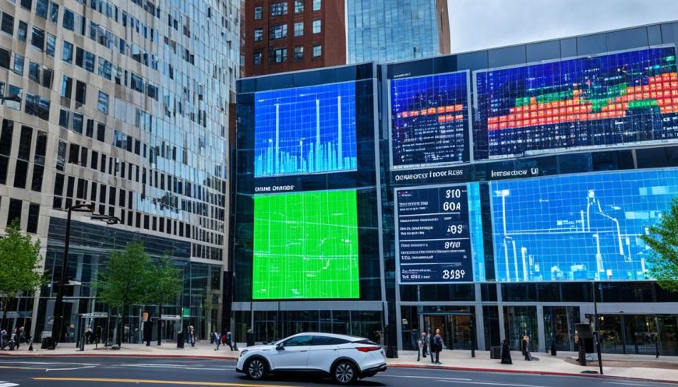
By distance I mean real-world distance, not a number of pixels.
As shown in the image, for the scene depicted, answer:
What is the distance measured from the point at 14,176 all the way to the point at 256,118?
22.1 meters

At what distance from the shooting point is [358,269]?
1837 inches

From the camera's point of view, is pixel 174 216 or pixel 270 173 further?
pixel 174 216

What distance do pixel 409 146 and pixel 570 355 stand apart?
66.7 feet

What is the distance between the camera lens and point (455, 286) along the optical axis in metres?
44.4

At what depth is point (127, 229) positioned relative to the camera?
2431 inches

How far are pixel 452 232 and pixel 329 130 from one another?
1405 cm

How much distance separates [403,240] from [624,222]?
16.7 metres

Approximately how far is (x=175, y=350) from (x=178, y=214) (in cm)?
3616

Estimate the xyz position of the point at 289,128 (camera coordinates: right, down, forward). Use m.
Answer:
(-4.54, -6.00, 50.05)

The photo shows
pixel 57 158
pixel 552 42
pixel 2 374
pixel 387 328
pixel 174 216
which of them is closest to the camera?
pixel 2 374

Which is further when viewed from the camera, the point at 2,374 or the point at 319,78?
the point at 319,78

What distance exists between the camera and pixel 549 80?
44.5 metres

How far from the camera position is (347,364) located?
18338 millimetres

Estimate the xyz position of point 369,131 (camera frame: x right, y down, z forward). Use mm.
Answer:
(2678, -5371, 47815)

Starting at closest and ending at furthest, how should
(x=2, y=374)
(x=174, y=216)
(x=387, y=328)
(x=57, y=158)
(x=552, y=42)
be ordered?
(x=2, y=374)
(x=387, y=328)
(x=552, y=42)
(x=57, y=158)
(x=174, y=216)

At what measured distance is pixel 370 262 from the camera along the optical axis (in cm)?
4656

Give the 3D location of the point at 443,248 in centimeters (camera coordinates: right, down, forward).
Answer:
(852, 448, 4500)

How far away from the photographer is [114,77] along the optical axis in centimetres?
6250

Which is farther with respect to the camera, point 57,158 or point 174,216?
point 174,216

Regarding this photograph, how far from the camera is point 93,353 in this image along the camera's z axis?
3630 cm

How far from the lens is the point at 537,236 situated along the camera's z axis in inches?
1692

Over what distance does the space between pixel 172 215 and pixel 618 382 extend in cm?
6044
